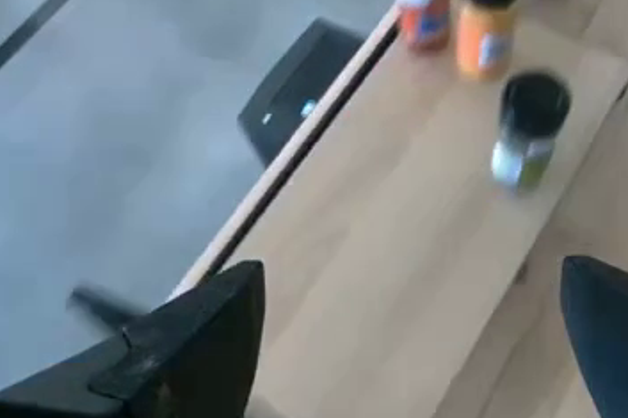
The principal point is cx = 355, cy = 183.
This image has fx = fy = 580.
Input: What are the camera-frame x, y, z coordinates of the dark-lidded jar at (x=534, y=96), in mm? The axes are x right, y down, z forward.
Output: [116, -55, 371]
